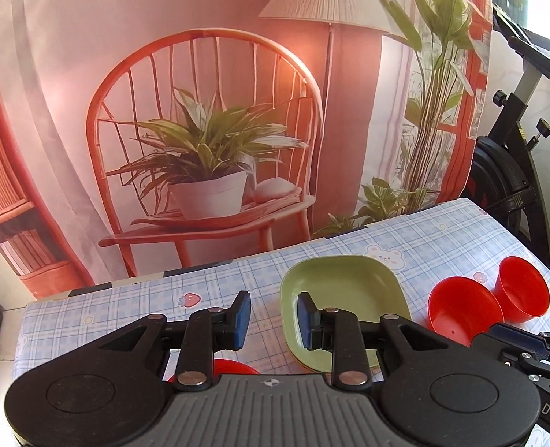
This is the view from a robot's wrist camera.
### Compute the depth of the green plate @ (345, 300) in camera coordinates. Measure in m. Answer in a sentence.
Along the camera's viewing axis, the green plate @ (345, 300) is 0.324 m out.

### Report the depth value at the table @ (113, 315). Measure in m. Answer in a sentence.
Relative to the camera, the table @ (113, 315) sits at a depth of 0.323 m.

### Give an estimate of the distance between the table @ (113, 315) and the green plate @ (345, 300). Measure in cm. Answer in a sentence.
The Euclidean distance from the table @ (113, 315) to the green plate @ (345, 300) measures 31.9 cm.

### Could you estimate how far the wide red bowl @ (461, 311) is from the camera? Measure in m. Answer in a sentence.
The z-distance from the camera to the wide red bowl @ (461, 311) is 0.296 m.

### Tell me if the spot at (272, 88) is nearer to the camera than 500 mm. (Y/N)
Y.

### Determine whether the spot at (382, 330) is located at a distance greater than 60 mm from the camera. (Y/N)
Y.

